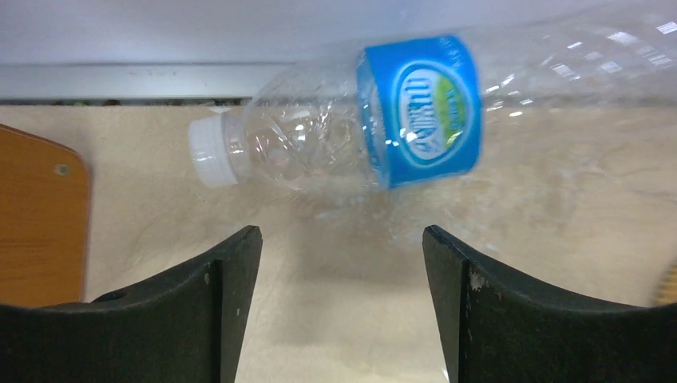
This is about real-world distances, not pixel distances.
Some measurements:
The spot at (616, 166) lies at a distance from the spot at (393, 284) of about 141 millimeters.
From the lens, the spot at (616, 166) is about 189 millimeters away.
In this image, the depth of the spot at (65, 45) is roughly 178 millimeters.
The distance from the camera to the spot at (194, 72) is 187 millimeters.
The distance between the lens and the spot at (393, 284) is 178 millimeters.
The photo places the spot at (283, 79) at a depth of 187 millimeters.
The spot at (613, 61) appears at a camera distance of 194 millimeters.
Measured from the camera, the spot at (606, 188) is 187 millimeters away.
